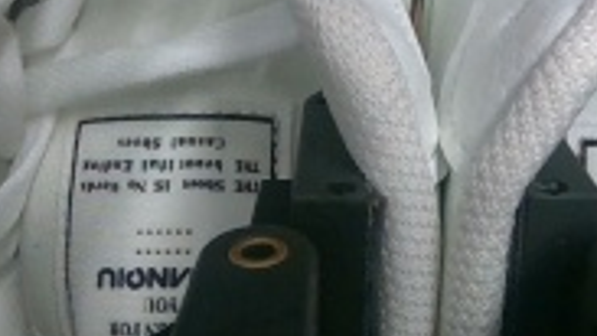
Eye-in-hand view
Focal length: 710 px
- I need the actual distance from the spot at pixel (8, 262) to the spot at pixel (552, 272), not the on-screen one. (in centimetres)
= 11
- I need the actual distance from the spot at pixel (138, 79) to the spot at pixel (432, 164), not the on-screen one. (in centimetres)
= 8
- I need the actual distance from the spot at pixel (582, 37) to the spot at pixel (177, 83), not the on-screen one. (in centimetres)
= 9
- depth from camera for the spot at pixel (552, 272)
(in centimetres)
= 8
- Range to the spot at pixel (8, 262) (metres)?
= 0.15
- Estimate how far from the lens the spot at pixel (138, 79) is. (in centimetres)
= 16
